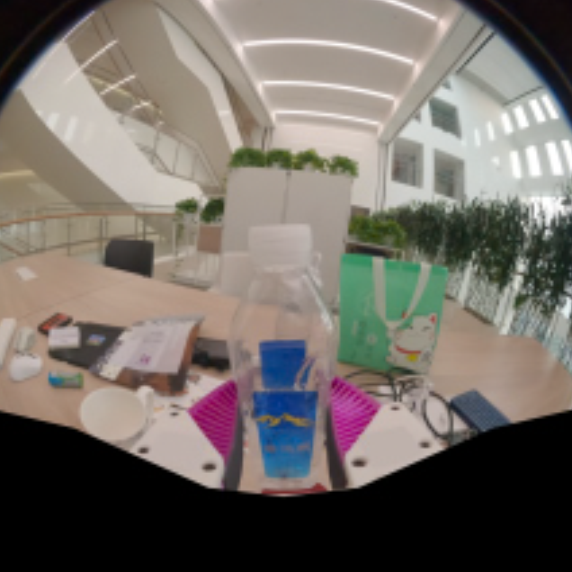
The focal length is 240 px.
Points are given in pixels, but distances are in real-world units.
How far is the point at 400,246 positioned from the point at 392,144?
5222 mm

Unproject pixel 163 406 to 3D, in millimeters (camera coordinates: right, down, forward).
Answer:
(-195, 193, 302)

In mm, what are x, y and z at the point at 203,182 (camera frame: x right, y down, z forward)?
(-2257, -2842, 5745)

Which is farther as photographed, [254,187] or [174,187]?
[174,187]

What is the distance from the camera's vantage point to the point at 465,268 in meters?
2.563

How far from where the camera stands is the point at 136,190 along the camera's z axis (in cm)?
342.8

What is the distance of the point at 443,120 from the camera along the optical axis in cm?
394.7

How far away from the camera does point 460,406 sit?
0.324m

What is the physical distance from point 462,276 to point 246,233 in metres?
3.029

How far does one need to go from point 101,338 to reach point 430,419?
0.708m

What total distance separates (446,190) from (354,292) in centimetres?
629.9

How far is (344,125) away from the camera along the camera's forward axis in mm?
6047

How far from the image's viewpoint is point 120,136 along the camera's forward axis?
8.337 feet

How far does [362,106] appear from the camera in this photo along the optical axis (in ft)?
15.960

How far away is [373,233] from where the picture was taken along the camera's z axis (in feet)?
8.775

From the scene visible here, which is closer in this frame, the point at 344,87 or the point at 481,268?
the point at 481,268

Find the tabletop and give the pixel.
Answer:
[144,300]

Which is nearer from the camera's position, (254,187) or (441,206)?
(254,187)
